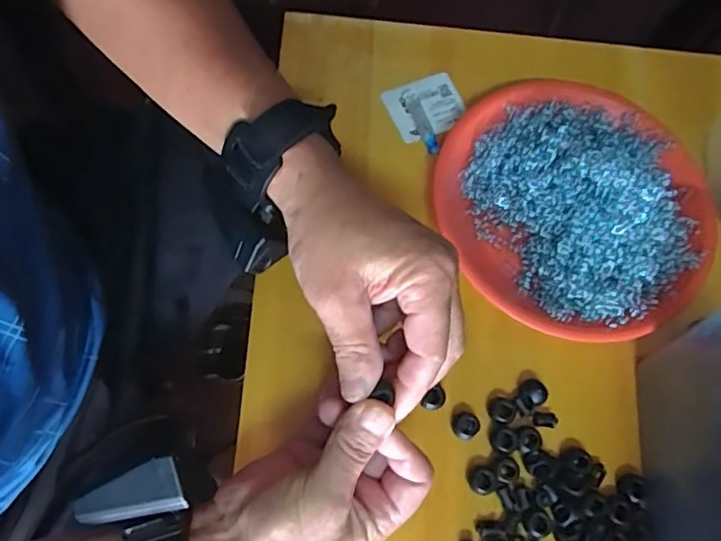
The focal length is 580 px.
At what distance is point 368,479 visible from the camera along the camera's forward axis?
1.089ft

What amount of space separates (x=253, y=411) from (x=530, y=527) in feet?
0.619

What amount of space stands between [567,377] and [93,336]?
0.338 m

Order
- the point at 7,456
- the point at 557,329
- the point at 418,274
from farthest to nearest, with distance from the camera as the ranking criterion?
the point at 557,329, the point at 7,456, the point at 418,274

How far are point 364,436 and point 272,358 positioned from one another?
4.77 inches

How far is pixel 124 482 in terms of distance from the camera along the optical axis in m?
0.287

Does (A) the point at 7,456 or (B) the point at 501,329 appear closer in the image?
(A) the point at 7,456

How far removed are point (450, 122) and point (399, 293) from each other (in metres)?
0.222

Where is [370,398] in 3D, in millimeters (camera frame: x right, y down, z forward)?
(3, 67, 302)

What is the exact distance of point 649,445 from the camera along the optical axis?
409 millimetres

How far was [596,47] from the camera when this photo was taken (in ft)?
1.780

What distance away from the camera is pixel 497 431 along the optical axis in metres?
0.389

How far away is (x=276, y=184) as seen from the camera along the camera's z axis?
310 mm

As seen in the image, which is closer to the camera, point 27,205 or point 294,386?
point 27,205

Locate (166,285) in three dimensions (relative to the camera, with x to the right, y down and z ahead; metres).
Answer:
(-0.173, 0.014, 0.496)

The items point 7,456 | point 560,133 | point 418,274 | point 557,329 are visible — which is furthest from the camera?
point 560,133

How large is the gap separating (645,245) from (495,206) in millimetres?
99

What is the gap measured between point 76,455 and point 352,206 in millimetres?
292

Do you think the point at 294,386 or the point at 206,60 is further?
the point at 294,386

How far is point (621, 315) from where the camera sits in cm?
40.8

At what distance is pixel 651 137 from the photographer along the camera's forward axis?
45.4 cm

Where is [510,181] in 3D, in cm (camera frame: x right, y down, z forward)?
(10.4, -6.3, 44.0)

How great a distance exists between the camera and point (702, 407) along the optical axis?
1.312 feet
